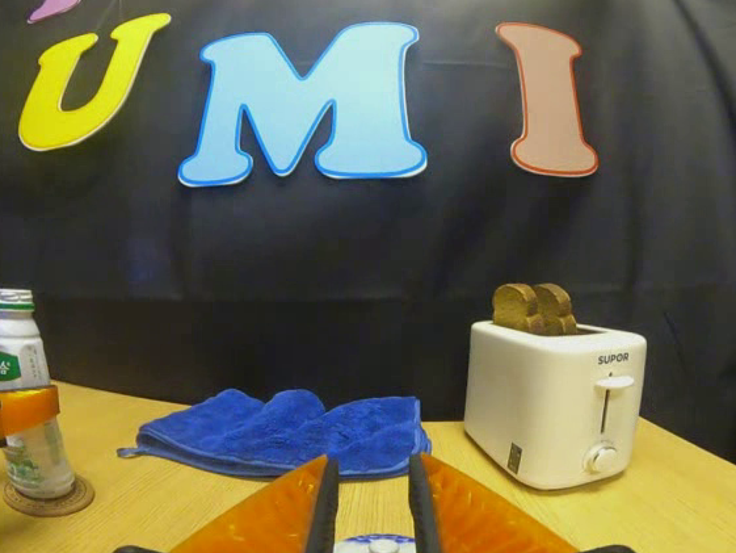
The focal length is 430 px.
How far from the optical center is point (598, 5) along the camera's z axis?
56.1cm

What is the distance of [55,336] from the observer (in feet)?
1.82

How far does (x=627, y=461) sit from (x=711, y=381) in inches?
10.96

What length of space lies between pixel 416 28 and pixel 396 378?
0.62 m

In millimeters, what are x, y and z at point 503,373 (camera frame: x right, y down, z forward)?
(135, 109, 389)

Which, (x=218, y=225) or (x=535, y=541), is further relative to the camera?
(x=218, y=225)

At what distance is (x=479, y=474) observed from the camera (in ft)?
1.20

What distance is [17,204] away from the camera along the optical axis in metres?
0.53

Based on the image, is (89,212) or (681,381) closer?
(681,381)

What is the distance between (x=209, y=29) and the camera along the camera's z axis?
58.0 centimetres

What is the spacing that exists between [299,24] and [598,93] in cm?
51.7

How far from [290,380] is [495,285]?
317mm

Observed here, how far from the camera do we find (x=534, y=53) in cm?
55.9

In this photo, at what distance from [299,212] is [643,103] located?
2.018 feet

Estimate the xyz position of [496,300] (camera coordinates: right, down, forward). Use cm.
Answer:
(14.9, 3.1, 46.6)

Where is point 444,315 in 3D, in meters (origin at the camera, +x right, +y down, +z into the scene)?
(0.102, 0.059, 0.547)

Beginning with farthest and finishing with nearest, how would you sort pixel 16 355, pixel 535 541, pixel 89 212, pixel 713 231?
1. pixel 89 212
2. pixel 713 231
3. pixel 16 355
4. pixel 535 541

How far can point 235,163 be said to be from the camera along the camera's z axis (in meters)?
0.55

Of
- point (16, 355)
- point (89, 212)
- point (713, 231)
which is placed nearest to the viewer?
point (16, 355)

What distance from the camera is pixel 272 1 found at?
58.6 cm

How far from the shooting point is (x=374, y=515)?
0.29 meters

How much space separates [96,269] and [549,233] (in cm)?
68.3

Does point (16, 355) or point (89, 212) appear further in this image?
point (89, 212)
